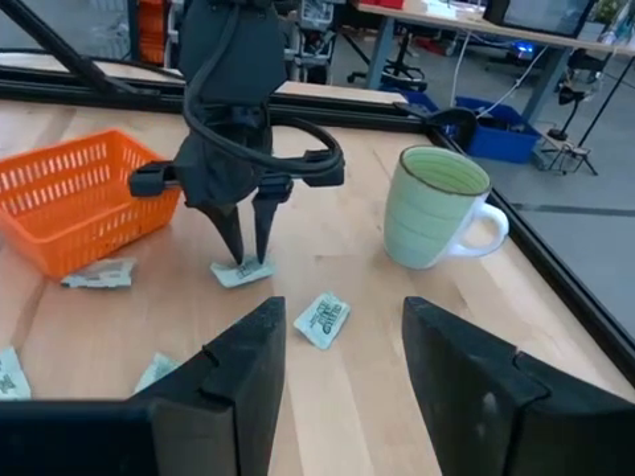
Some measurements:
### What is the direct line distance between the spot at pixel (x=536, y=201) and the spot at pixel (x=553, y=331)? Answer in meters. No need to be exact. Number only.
2.24

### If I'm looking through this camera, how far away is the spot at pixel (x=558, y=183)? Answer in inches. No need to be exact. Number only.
104

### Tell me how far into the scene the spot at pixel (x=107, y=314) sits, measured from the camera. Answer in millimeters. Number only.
330

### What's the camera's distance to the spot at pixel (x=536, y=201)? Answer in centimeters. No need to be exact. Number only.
241

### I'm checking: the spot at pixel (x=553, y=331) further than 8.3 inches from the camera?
Yes.

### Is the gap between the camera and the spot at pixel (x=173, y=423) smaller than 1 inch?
No.

